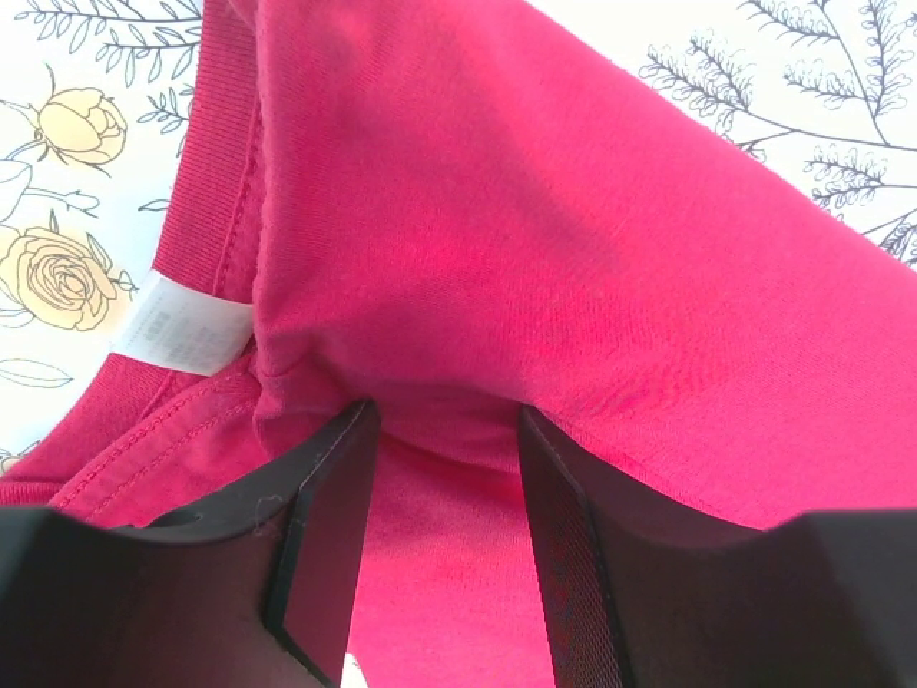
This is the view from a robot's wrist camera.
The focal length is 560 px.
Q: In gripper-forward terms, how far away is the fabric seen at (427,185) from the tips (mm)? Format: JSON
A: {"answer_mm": 26}
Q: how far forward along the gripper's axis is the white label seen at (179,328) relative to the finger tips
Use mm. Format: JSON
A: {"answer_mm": 12}
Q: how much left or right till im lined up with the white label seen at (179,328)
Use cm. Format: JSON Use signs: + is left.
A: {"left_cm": 6.6}
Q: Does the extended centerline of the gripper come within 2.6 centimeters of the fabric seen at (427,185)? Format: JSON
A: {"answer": false}
